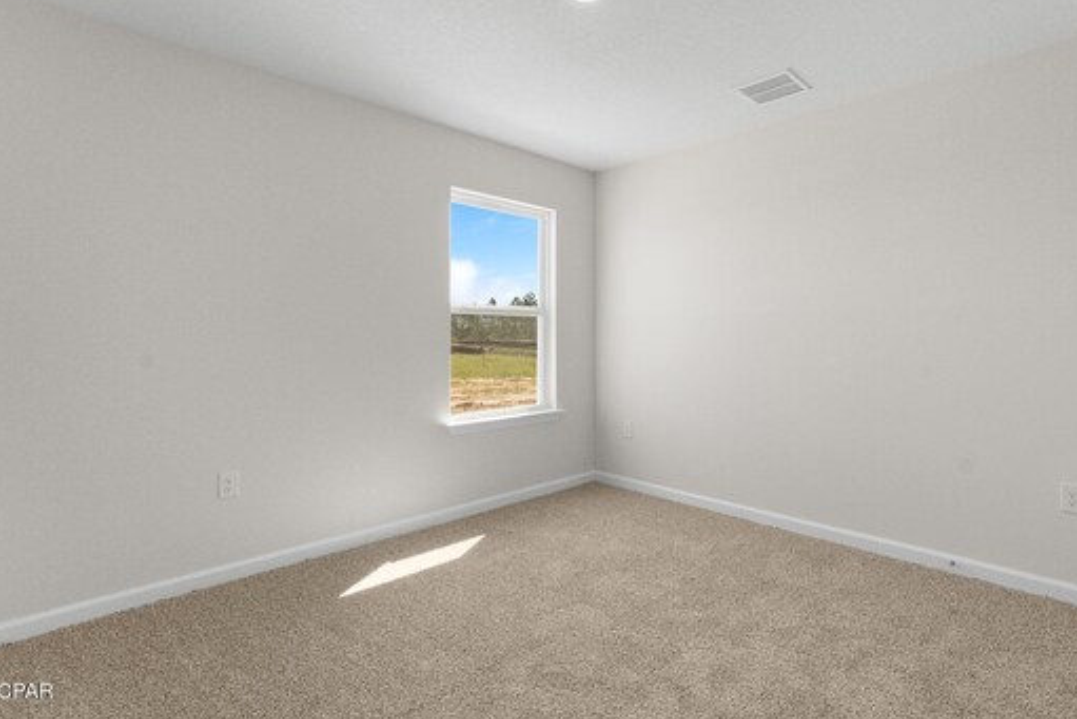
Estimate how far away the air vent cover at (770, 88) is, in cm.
293.8
